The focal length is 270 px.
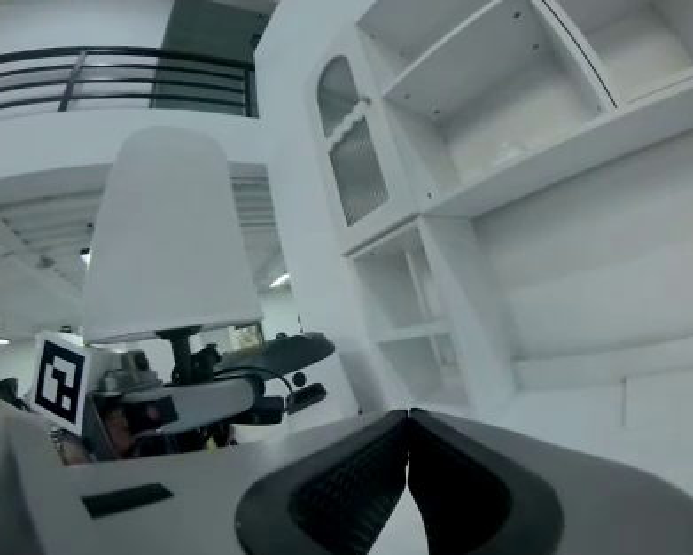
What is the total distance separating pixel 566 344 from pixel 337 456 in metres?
0.701

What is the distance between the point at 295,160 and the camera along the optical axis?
1.567 m

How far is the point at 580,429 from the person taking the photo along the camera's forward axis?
0.338m

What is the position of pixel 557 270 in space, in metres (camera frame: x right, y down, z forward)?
(0.495, -0.015, 0.509)

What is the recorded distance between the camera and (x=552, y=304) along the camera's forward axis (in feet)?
1.741

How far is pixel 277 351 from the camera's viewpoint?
0.994m

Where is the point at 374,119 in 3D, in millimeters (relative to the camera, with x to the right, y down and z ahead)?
(54, -377, 585)

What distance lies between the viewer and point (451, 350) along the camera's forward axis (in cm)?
81.8

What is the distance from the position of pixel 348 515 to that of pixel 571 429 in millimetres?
547

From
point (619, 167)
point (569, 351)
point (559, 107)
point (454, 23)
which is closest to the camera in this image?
point (619, 167)

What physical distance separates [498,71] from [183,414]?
33.01 inches

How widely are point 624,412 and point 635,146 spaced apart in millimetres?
528

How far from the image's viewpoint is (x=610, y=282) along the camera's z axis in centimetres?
40.8

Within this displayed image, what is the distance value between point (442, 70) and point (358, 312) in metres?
0.980

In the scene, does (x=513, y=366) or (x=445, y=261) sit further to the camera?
(x=513, y=366)

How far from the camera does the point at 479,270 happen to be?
0.623 m

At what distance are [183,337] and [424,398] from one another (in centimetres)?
73.8

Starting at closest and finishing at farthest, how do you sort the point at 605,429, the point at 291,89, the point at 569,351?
the point at 605,429 → the point at 569,351 → the point at 291,89

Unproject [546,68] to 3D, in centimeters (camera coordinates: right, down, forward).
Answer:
(45.1, -51.6, 42.4)

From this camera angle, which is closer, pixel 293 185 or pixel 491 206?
pixel 491 206

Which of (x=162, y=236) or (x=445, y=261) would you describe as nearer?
(x=162, y=236)

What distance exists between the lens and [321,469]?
0.067 metres

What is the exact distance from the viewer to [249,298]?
9.30 inches
